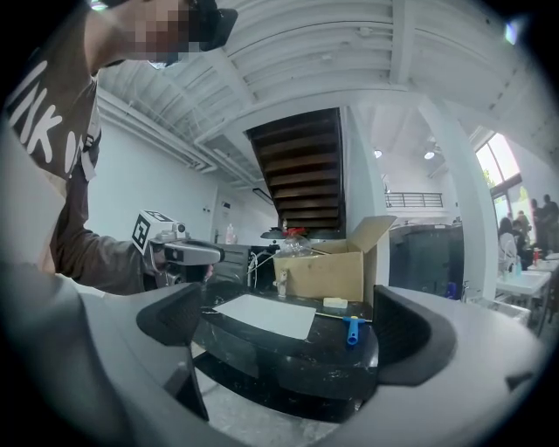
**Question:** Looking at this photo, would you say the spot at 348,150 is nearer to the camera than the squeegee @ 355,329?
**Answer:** no

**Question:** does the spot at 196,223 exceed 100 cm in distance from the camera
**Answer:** yes

